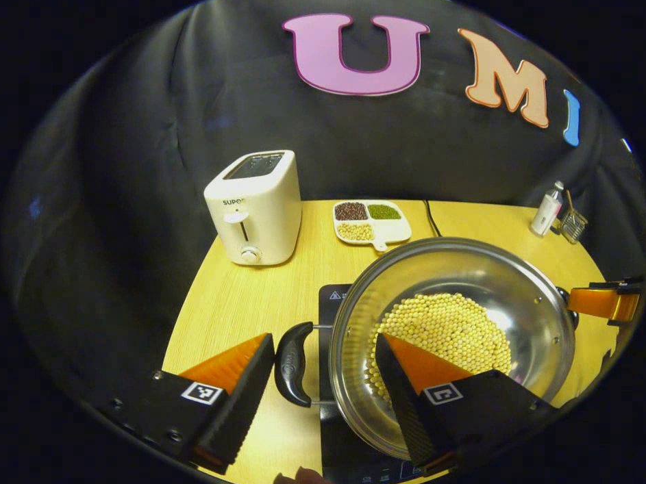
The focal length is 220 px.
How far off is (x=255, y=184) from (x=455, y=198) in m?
0.533

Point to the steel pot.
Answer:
(533, 325)

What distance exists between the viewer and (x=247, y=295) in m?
0.316

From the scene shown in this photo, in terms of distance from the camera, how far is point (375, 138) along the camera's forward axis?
42.4 cm

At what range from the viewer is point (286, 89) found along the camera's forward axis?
1.112 ft

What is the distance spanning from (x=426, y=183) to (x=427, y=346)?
46.8cm

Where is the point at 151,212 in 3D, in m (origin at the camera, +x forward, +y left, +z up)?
(0.380, 0.390, 0.078)

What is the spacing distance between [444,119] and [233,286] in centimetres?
57.5

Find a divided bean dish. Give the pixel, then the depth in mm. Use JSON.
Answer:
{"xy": [370, 220], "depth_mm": 430}

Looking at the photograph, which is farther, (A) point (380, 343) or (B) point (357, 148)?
(B) point (357, 148)

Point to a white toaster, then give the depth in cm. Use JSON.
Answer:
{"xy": [255, 206], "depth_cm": 28.7}

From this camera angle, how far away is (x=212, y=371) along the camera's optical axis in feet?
0.282

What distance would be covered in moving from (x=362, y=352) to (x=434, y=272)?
131mm

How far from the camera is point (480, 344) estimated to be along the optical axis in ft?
0.559

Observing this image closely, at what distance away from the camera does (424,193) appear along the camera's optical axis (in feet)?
1.739

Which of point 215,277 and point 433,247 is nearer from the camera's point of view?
point 433,247

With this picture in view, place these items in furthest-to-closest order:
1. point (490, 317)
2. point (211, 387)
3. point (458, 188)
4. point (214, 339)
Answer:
point (458, 188)
point (214, 339)
point (490, 317)
point (211, 387)

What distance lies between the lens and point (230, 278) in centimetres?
34.3

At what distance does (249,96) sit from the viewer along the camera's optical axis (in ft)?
1.141

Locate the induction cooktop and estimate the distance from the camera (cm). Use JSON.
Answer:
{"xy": [329, 300], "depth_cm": 25.9}

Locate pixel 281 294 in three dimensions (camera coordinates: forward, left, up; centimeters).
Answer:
(31.8, 6.2, -8.9)
